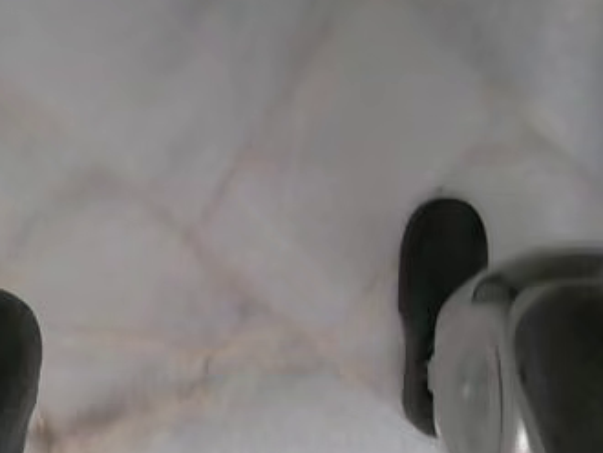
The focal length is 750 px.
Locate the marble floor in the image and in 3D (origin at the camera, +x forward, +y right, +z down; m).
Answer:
[189, 68], at (0.578, -0.089, -0.122)

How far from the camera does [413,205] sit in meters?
0.59

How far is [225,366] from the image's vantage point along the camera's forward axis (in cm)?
58.9

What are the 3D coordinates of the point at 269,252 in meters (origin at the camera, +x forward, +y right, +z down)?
(0.587, -0.027, 0.022)

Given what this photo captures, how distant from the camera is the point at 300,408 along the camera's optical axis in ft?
1.94

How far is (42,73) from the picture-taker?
574 mm

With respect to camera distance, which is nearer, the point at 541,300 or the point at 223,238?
the point at 541,300

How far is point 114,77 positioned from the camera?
1.891ft

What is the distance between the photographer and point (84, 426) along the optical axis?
1.925 ft

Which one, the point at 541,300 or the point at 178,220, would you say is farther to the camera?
the point at 178,220

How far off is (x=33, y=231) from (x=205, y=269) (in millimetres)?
143

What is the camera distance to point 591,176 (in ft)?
1.94

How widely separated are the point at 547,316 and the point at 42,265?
0.54 m

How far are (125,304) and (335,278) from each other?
0.561 ft

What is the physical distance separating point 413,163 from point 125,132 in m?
0.23

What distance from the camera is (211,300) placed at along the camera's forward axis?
587mm

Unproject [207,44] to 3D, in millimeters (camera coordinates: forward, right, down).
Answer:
(578, -74, -140)
